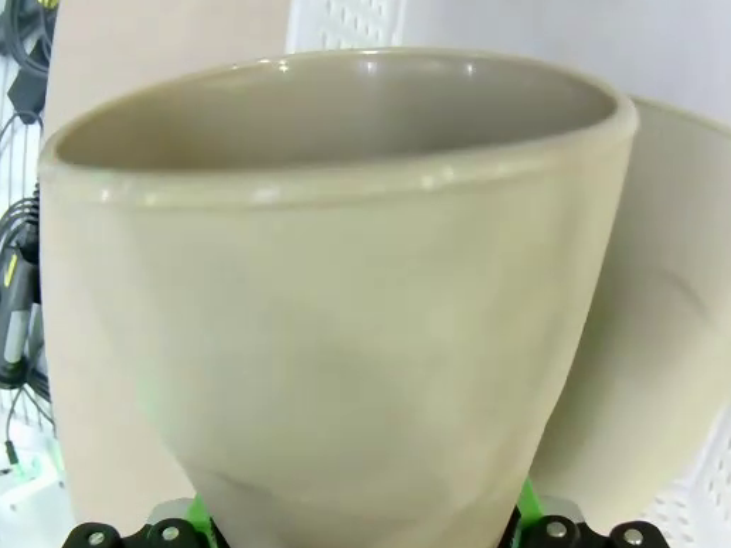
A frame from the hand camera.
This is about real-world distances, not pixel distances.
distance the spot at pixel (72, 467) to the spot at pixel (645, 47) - 446 millimeters
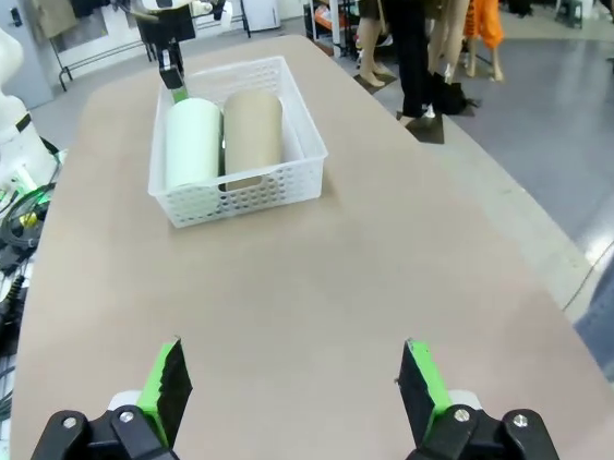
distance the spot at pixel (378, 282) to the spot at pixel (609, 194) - 2012 millimeters
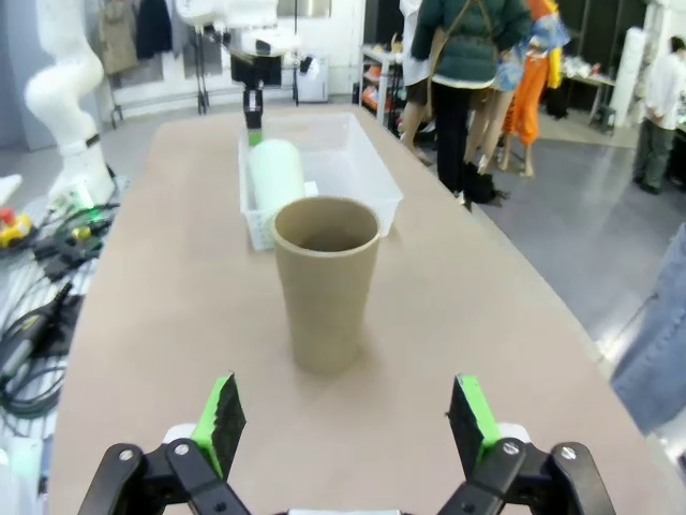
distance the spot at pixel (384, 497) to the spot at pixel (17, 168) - 4344 millimeters
